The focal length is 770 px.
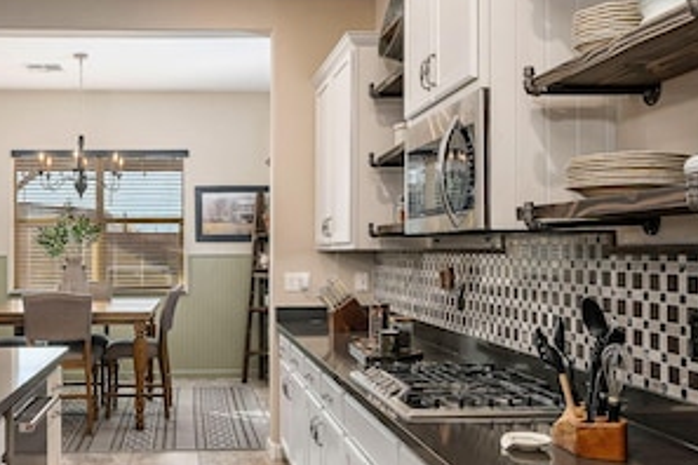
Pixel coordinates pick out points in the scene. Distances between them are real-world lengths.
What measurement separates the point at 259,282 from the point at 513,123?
544 cm

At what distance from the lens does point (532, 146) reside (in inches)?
84.0

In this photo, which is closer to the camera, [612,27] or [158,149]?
[612,27]

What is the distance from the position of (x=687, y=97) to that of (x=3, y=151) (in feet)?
22.0

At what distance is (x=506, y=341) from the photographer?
284 centimetres

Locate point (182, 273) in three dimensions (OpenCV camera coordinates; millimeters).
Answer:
(-1656, 407, 7447)

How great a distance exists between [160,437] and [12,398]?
3.17 m

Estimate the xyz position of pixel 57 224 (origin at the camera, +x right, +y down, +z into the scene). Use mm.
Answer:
(-2802, -81, 7094)

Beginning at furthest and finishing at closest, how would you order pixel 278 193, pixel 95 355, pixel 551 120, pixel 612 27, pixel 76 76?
pixel 76 76, pixel 95 355, pixel 278 193, pixel 551 120, pixel 612 27

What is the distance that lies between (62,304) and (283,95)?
7.01ft

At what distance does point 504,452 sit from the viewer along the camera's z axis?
5.55ft

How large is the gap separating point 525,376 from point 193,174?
5455mm

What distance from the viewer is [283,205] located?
458 centimetres

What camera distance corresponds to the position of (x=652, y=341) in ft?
6.38

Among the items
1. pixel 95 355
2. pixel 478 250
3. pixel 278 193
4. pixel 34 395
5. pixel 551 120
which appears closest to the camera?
pixel 551 120

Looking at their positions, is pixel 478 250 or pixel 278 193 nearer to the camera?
pixel 478 250

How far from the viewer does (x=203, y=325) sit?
24.2ft

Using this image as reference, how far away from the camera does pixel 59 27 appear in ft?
14.3

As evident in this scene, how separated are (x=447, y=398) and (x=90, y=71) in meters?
5.34

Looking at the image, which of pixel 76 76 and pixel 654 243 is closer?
pixel 654 243

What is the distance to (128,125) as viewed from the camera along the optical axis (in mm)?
7381

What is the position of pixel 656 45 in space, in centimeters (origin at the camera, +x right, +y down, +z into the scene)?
(58, -36, 161)

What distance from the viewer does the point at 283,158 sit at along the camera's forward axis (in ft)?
15.1
